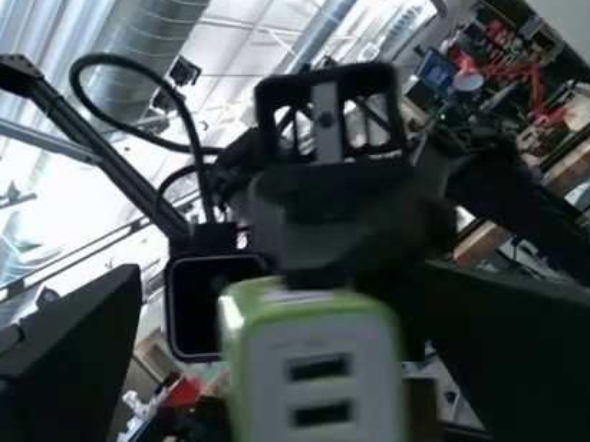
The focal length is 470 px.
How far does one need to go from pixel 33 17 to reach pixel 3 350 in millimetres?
2411

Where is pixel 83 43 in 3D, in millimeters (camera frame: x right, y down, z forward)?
(-1028, -865, 2133)

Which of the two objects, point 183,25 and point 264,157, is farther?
point 183,25

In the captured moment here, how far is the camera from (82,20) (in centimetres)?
210.2

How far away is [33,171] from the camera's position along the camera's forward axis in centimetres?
283.6

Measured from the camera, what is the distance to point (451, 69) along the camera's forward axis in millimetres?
2943

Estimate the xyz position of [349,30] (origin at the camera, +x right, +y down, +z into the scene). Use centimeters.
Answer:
(62.7, -224.0, 551.7)

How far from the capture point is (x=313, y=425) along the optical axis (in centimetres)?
8.4

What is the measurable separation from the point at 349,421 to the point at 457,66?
3110 millimetres

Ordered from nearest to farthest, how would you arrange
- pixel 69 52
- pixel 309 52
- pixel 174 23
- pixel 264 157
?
pixel 264 157 → pixel 69 52 → pixel 174 23 → pixel 309 52

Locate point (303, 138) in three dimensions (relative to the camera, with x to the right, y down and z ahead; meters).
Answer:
(0.003, -0.034, 0.195)

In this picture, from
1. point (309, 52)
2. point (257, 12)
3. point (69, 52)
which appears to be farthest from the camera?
point (309, 52)

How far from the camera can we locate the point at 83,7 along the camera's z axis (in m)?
2.085

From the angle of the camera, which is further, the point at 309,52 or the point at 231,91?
the point at 309,52

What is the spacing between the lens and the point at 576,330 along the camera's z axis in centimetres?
7.1

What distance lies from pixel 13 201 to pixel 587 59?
3.174 metres

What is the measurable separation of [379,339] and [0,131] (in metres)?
0.731

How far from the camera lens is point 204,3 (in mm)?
2830

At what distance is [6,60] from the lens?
71.8 centimetres

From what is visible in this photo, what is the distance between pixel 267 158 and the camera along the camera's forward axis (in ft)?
0.630

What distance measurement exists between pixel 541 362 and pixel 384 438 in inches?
1.14

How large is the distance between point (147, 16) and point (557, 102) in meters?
2.197

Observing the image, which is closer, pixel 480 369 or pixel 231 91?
pixel 480 369
